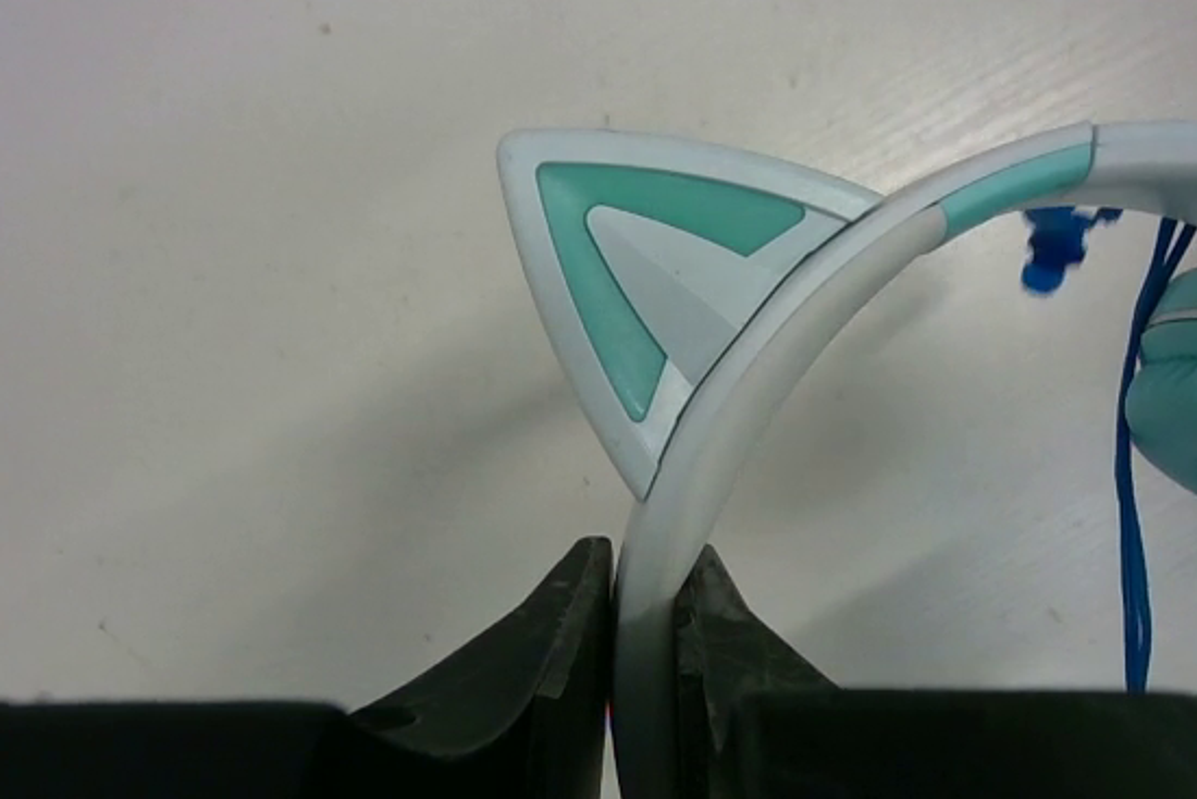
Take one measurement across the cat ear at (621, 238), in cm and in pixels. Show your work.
Physical span ≈ 4.2 cm
Edge pixels: (501, 143), (738, 331)
Apparent span = sqrt((738 - 501)^2 + (331 - 143)^2) = 303 px
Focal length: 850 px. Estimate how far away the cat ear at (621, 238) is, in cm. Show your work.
Depth = focal length * physical span / apparent span = 850 * 4.2 / 303 = 11.8 cm
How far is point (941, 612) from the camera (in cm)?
33.5
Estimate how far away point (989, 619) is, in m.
0.336
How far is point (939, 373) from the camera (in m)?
0.321
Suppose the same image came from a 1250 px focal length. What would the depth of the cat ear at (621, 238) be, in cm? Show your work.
Depth = focal length * physical span / apparent span = 1250 * 4.2 / 303 = 17.3 cm
